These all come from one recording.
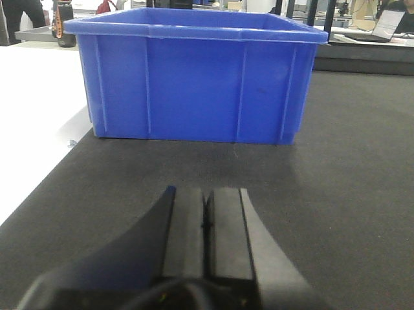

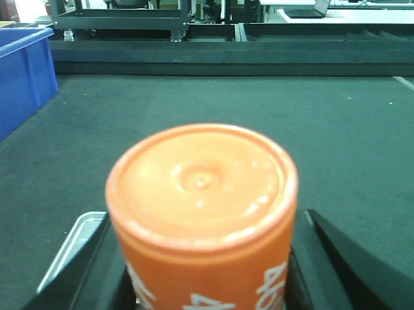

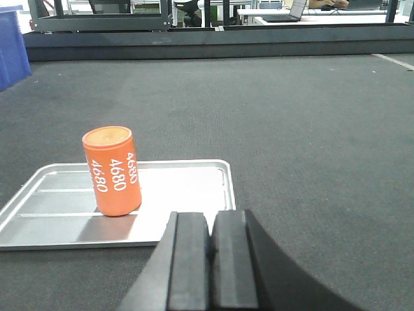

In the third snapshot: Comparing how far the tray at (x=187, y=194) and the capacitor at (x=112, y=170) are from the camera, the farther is the tray.
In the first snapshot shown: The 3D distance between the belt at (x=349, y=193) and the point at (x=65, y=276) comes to 380 mm.
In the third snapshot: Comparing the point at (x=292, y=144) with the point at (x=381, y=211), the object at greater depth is the point at (x=292, y=144).
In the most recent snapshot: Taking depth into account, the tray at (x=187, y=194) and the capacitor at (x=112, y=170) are 94 mm apart.
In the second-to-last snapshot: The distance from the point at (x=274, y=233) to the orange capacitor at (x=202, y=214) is 15 mm.
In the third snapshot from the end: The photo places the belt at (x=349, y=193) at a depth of 385 mm.
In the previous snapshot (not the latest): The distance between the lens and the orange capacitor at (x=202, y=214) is 72 mm.
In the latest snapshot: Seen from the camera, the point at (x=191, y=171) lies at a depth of 403 mm.
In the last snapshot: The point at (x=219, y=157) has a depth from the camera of 435 mm.
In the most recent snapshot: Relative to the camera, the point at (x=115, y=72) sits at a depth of 848 mm.
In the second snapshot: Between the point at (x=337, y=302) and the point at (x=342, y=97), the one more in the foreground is the point at (x=337, y=302).
